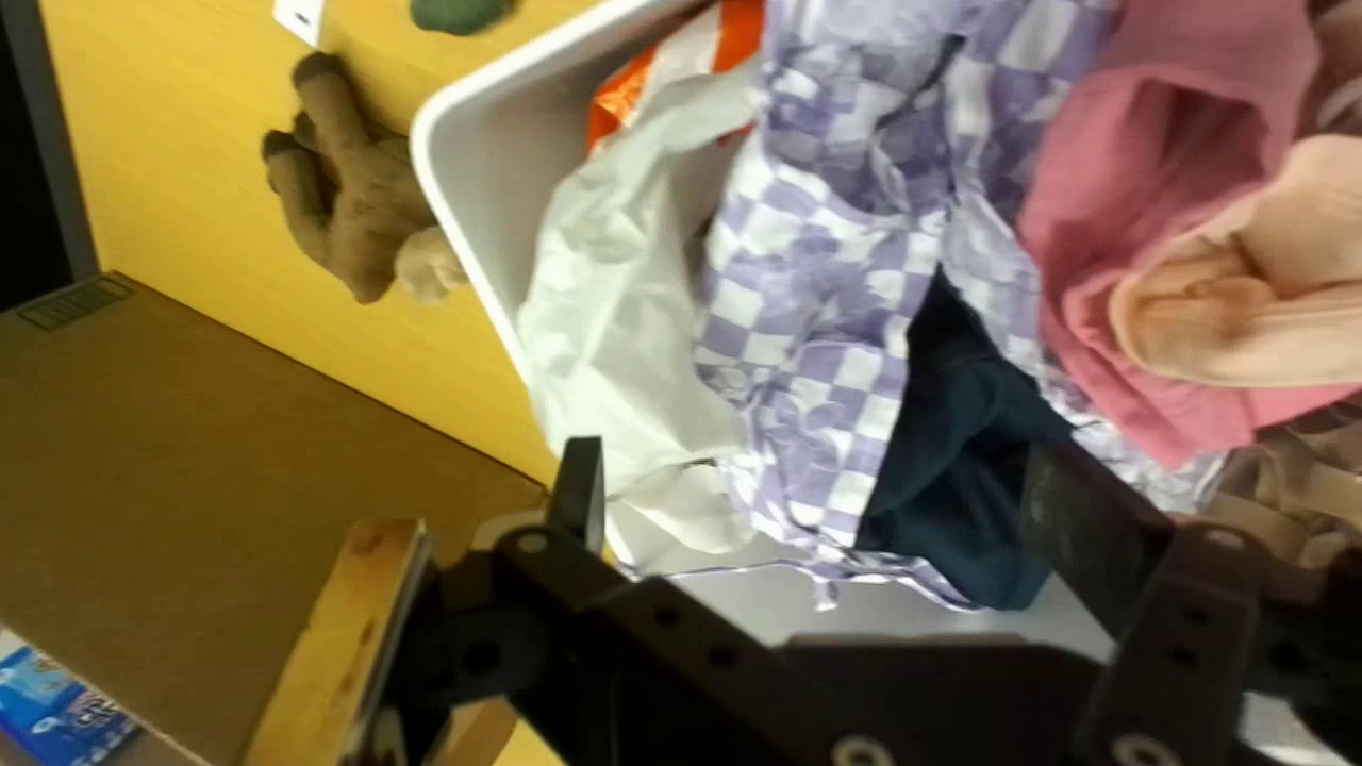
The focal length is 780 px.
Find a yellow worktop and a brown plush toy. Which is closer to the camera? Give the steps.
Yellow worktop: pixel (161, 118), depth ≈ 57.0 cm
Brown plush toy: pixel (367, 206), depth ≈ 43.5 cm
Compare the depths: 43.5 < 57.0
Closer to the camera: brown plush toy
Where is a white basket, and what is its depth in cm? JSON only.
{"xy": [494, 159], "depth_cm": 29.4}
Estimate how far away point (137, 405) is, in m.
0.565
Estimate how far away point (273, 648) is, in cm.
45.1
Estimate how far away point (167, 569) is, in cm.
47.1
